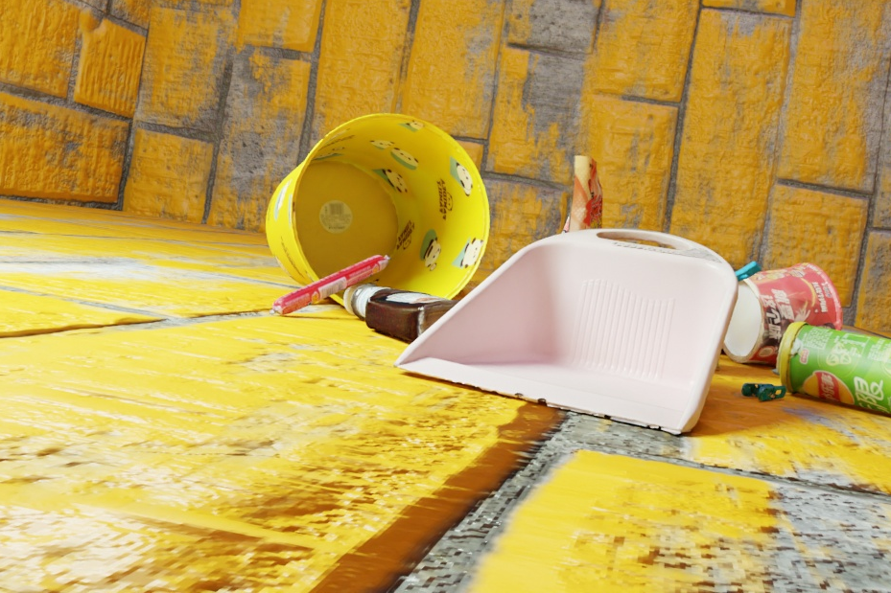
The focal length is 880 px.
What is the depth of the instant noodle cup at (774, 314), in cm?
110.2
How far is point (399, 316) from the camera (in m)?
0.850
